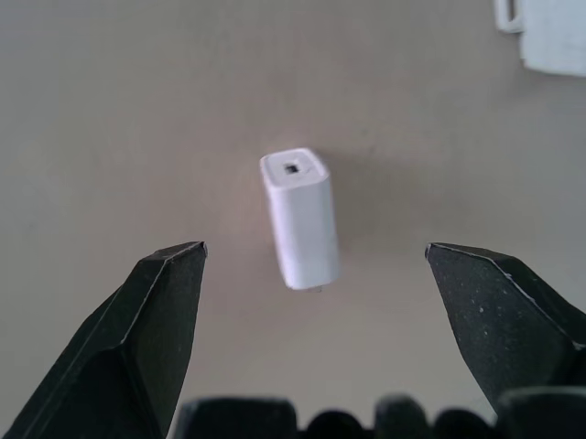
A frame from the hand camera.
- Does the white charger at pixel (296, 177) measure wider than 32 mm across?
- Nope
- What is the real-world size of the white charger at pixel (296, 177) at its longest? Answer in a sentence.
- The physical length of the white charger at pixel (296, 177) comes to roughly 5.0 cm.
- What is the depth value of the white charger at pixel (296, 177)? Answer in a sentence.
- The camera is separated from the white charger at pixel (296, 177) by 11.9 cm.
